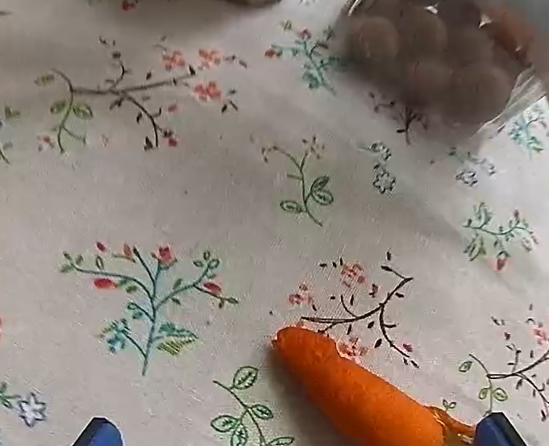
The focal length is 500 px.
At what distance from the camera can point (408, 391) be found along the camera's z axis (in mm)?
170

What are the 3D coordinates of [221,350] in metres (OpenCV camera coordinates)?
(-0.017, 0.040, 0.155)

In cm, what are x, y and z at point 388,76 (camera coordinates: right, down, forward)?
(5.1, -6.7, 21.5)

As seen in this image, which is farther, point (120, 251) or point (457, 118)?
point (457, 118)

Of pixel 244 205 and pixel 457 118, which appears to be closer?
pixel 244 205

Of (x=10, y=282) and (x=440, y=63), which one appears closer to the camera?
(x=10, y=282)

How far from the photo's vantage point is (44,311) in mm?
142

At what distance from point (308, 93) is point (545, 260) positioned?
0.462 ft

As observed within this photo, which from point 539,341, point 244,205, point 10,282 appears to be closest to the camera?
point 10,282

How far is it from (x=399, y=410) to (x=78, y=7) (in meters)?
0.20

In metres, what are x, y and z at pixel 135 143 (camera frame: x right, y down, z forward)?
(-0.050, -0.029, 0.173)

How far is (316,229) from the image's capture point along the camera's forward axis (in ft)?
0.60

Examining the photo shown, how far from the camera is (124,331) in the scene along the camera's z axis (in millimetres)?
148

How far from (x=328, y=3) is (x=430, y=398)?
0.616 feet

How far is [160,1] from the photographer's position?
19.9 cm

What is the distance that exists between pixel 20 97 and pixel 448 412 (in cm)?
20.1

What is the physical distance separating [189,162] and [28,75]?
73mm

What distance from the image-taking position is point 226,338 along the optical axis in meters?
0.16

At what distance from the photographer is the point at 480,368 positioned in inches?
7.23

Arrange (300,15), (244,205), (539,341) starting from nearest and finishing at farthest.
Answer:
1. (244,205)
2. (539,341)
3. (300,15)

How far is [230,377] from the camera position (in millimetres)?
153

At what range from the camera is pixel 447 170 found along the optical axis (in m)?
0.21

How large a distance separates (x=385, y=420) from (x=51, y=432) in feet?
0.34
